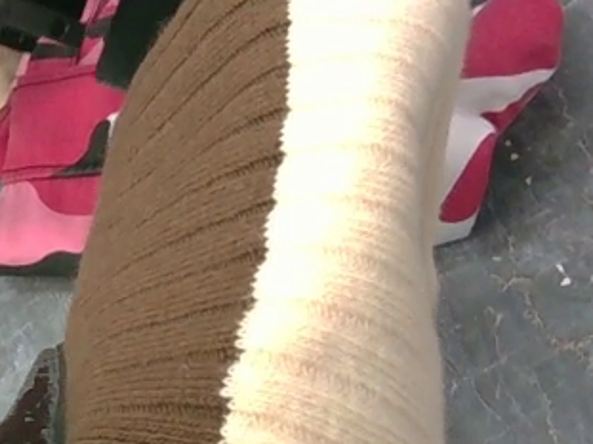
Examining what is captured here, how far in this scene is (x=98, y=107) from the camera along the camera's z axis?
1.332 feet

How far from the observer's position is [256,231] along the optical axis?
3.75 inches

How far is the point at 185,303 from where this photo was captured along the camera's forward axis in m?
0.095

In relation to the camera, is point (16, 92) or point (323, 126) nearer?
point (323, 126)

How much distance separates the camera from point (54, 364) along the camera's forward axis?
0.417 feet

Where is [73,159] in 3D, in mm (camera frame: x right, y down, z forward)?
(-111, -32, 401)

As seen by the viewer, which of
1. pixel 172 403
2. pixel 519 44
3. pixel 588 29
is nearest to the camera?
pixel 172 403

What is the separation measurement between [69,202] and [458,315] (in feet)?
0.605

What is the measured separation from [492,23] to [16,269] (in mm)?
235

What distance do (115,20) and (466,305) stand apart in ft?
0.568

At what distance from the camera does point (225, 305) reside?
92 millimetres

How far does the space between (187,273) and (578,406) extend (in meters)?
0.238

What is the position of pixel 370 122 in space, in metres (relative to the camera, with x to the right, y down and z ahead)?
(0.008, -0.011, 0.100)

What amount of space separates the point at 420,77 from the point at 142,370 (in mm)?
48

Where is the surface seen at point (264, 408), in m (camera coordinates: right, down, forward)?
(-0.004, 0.019, 0.087)

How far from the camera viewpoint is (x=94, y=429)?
9.7 centimetres

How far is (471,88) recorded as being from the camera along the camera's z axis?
0.326 metres

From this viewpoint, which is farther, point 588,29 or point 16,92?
point 16,92

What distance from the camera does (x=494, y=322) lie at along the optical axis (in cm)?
32.9

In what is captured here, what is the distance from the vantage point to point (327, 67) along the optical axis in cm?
10.2

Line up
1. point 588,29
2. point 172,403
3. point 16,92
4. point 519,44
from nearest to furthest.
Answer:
point 172,403 → point 519,44 → point 588,29 → point 16,92
